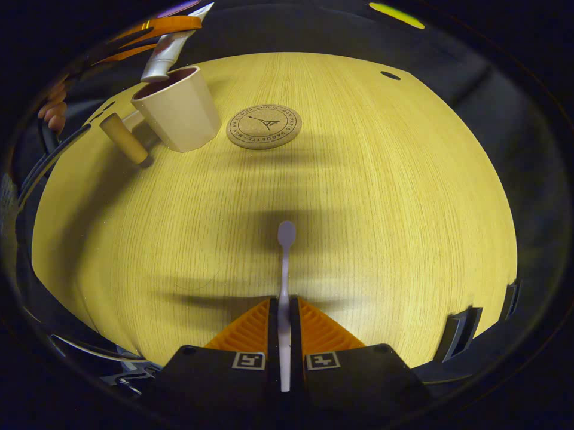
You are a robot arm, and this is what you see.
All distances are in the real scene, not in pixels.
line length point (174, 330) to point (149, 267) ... 8 cm
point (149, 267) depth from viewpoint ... 15 cm
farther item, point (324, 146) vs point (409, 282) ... point (324, 146)
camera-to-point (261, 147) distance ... 20 cm
